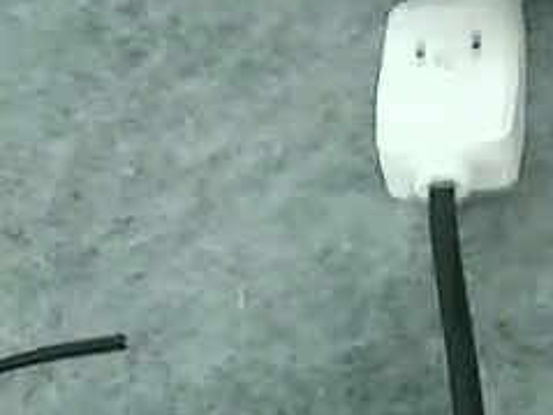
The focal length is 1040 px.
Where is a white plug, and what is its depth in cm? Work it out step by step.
Pixel: (454, 70)
Opposite edges: (378, 92), (524, 92)
Size in the image = 524 − 378 = 146 px
Real size ≈ 3.1 cm
Distance from the camera = focal length × real size / size in the image = 1040 × 3.1 / 146 = 22.1 cm
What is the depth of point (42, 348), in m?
0.252
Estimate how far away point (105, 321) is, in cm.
25.1
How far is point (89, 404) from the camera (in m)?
0.239
